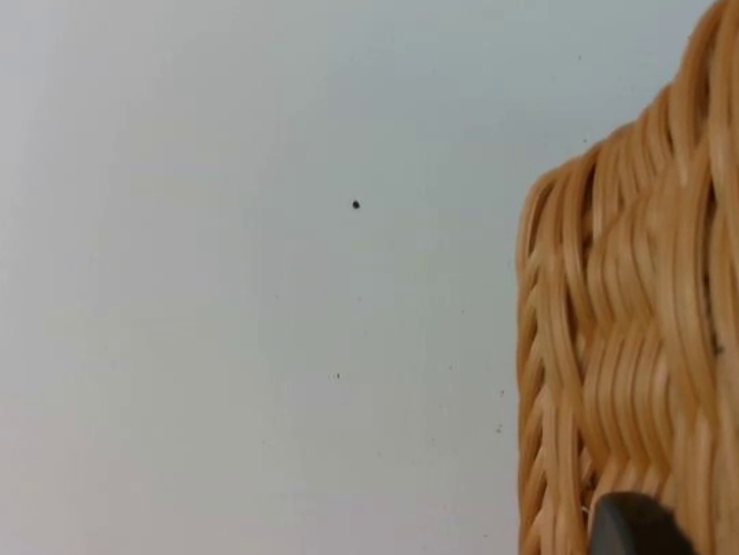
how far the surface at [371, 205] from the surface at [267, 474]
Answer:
About 8.8 cm
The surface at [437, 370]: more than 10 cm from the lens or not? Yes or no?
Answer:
Yes
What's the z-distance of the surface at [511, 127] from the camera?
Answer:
About 28.4 cm
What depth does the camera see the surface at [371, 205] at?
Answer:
About 26.3 cm
